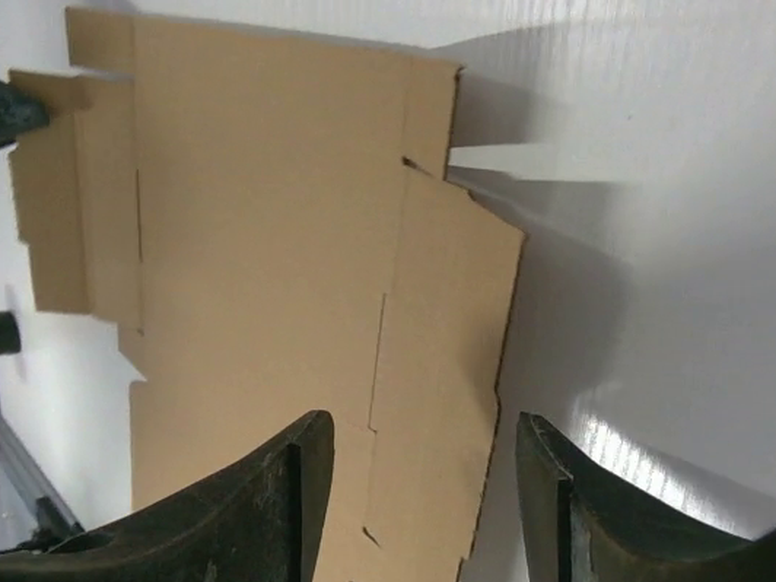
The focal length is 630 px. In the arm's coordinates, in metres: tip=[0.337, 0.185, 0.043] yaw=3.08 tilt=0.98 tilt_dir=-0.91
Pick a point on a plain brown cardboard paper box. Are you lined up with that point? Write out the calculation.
Plain brown cardboard paper box: pixel (248, 222)
Where the gripper would land if it went straight down: (519, 397)
Gap right in the image ≈ -0.137 m
Gap up in the image ≈ 0.047 m
Image right, in the arm's axes = (cos(yaw), sin(yaw)) = (cos(3.08), sin(3.08)) = (-0.998, 0.062)
Image up, in the arm's axes = (-sin(yaw), cos(yaw)) = (-0.062, -0.998)
Move = gap right × image right + gap up × image up = -0.137 × (-0.998, 0.062) + 0.047 × (-0.062, -0.998) = (0.134, -0.055) m
Target = tip + move = (0.337, 0.185) + (0.134, -0.055) = (0.471, 0.130) m
Length of the move = √(0.134² + (-0.055)²) = 0.145 m
Lined up (within 0.02 m)? 0.145 ≥ 0.02, so no
